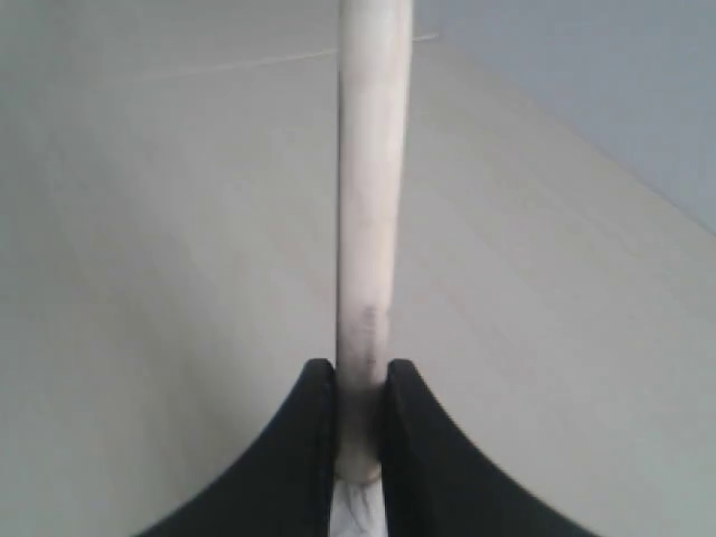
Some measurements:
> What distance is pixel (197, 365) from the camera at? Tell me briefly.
The estimated depth of pixel (197, 365) from the camera is 34.0 centimetres.
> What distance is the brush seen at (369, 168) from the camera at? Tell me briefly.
The estimated depth of the brush seen at (369, 168) from the camera is 8.3 centimetres.
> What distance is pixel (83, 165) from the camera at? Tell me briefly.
The estimated depth of pixel (83, 165) from the camera is 46.0 centimetres.
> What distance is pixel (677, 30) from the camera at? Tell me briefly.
The estimated depth of pixel (677, 30) from the camera is 49.1 centimetres.
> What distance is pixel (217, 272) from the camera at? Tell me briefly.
The estimated depth of pixel (217, 272) from the camera is 39.3 centimetres.
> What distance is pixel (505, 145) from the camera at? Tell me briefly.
The estimated depth of pixel (505, 145) from the camera is 55.0 centimetres.
